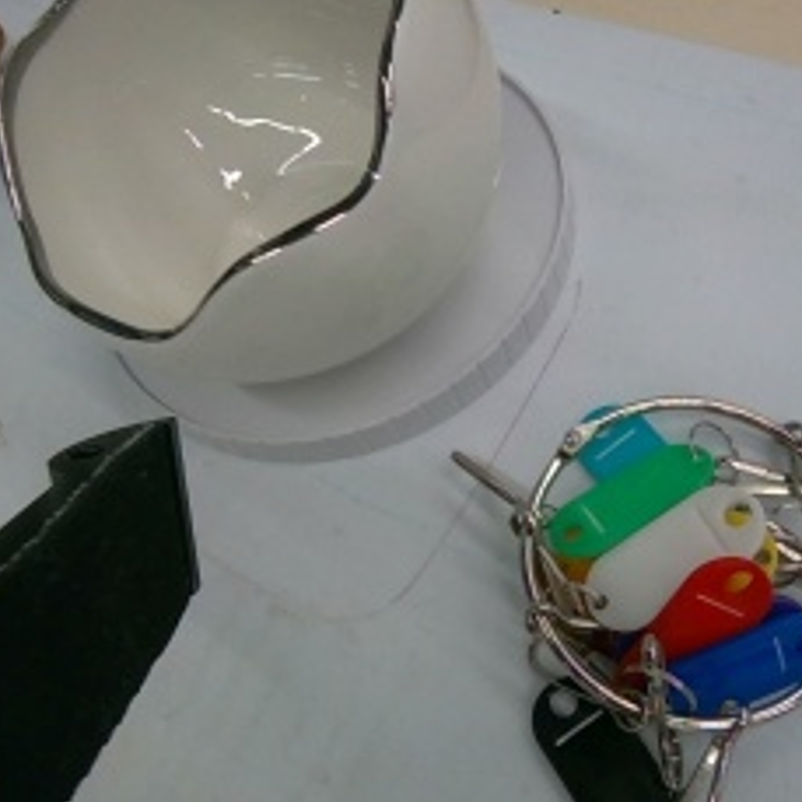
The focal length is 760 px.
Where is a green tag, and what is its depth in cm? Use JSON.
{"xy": [646, 488], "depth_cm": 20.0}
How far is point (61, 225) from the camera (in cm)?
21.2
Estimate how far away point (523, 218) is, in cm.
24.4
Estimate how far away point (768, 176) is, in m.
0.249
